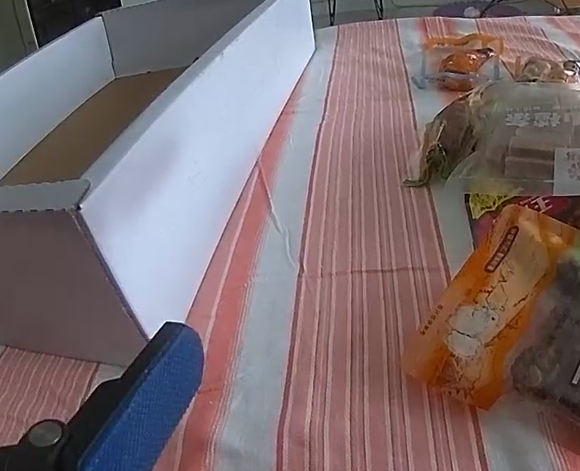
Question: Is the camera closer to the spot at (547, 326) than to the spot at (271, 239)? (yes/no)
Answer: yes

Question: For this image, determine the depth of the spot at (92, 243). Tell me briefly.
Answer: The spot at (92, 243) has a depth from the camera of 19.2 cm.

Question: Along the viewing direction, how far away is the spot at (66, 372)? Tell me briefly.
Answer: The z-distance from the camera to the spot at (66, 372) is 24.8 cm.

Question: Please report the distance between the lens and the spot at (10, 87). Tell me briefly.
Answer: In this image, the depth of the spot at (10, 87) is roughly 45.5 cm.

Question: I want to know how far the spot at (316, 38) is from the camera. Tell me briefly.
Answer: In this image, the depth of the spot at (316, 38) is roughly 62.5 cm.

Question: Depth estimate for the spot at (137, 295), please. Tell me briefly.
Answer: Seen from the camera, the spot at (137, 295) lies at a depth of 22.0 cm.

